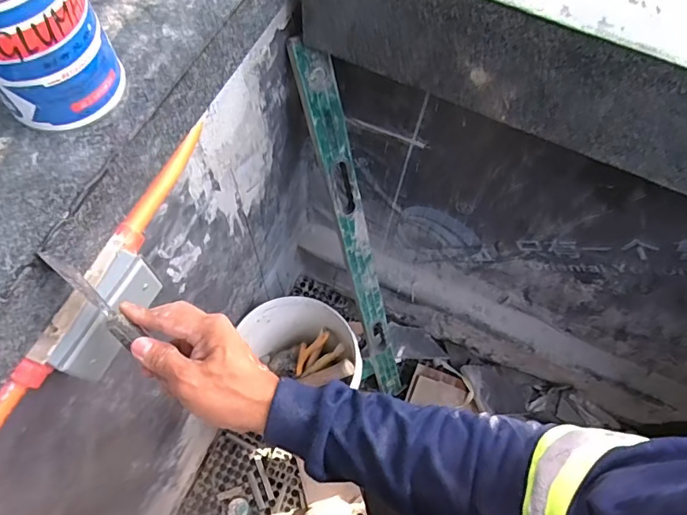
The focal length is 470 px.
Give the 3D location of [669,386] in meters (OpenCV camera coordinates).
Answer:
(0.777, 0.307, 1.130)

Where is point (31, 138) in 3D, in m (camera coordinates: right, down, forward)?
(-0.264, -0.101, 0.392)

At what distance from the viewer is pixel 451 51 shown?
1.823 ft

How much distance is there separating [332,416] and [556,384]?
45.89 inches

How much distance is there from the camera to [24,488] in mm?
527

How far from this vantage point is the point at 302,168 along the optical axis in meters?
1.024

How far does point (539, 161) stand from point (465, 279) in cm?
49.1

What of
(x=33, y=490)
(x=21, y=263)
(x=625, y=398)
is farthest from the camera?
(x=625, y=398)

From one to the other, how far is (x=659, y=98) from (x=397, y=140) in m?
0.412

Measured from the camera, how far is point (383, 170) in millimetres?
929

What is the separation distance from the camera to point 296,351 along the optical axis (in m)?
1.205

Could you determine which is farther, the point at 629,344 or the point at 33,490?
the point at 629,344

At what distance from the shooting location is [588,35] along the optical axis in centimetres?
46.8

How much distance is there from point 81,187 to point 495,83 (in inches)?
18.27

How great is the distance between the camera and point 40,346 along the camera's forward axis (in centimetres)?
39.3

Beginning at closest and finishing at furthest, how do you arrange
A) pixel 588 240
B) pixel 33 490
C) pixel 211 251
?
pixel 33 490 < pixel 211 251 < pixel 588 240

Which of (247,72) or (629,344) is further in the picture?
(629,344)

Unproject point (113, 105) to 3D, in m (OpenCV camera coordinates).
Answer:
(-0.203, -0.134, 0.409)

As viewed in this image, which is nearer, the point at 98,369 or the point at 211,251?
the point at 98,369

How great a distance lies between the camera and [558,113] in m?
0.565

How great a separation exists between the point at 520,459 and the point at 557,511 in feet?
0.178

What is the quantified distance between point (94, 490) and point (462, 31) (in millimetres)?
808

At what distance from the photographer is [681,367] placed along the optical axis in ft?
3.559
